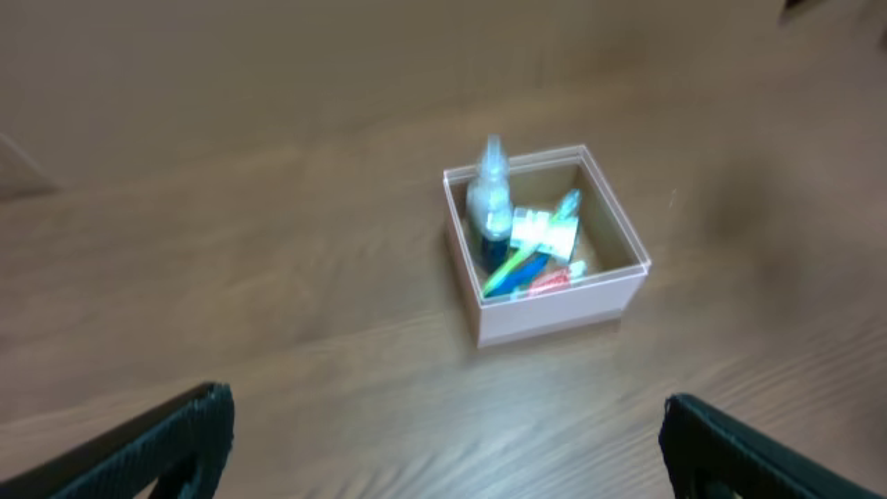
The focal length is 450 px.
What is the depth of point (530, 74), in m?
0.771
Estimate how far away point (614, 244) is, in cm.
53.5
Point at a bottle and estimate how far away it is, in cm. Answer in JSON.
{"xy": [491, 208], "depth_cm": 50.2}
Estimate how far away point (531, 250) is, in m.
0.581
